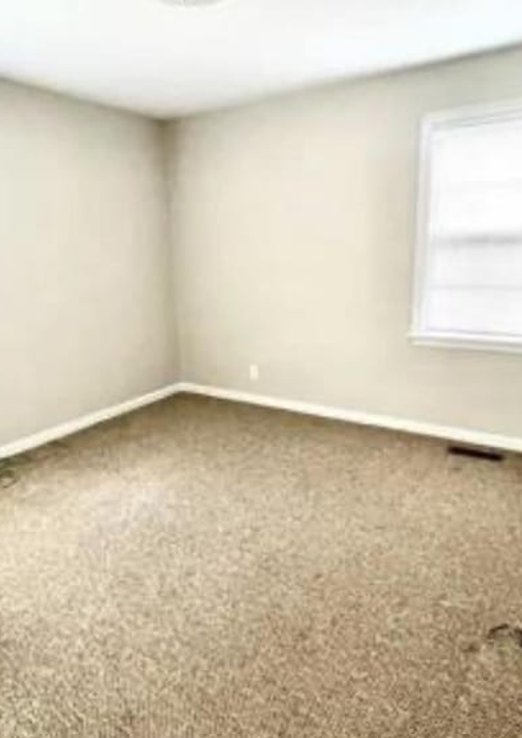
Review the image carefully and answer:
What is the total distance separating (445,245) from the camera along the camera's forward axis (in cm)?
350

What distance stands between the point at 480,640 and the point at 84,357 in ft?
10.0

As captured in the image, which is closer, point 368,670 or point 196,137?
point 368,670

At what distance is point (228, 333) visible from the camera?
177 inches

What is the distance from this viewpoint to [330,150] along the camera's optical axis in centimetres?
373

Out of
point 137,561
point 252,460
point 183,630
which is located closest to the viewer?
point 183,630

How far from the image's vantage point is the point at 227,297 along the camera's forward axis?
442 centimetres

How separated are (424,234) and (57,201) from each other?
95.1 inches

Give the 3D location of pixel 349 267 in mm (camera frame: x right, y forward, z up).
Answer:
(600, 3830, 703)

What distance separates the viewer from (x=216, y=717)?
61.8 inches

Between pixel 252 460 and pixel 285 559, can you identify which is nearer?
pixel 285 559

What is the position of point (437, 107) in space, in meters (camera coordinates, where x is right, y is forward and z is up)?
(1.05, 3.36, 1.58)

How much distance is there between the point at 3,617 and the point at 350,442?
2341 millimetres

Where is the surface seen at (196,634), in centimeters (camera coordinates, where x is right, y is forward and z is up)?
(-23, 191, -94)

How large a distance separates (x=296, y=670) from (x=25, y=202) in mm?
3049

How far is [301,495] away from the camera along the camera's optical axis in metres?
2.95

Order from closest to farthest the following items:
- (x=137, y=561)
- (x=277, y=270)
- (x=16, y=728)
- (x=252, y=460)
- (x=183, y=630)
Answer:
(x=16, y=728) → (x=183, y=630) → (x=137, y=561) → (x=252, y=460) → (x=277, y=270)

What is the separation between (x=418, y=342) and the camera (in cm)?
369

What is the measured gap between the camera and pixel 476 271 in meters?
3.45

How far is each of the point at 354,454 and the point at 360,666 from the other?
1760 millimetres

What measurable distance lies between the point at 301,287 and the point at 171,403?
1.48m

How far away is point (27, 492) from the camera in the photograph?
2.95 meters

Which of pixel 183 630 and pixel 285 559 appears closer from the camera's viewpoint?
pixel 183 630
